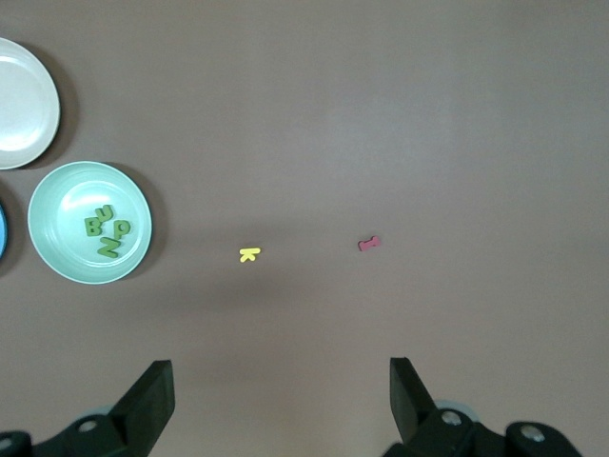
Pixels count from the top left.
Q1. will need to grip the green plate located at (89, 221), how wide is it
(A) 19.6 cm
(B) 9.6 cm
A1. A

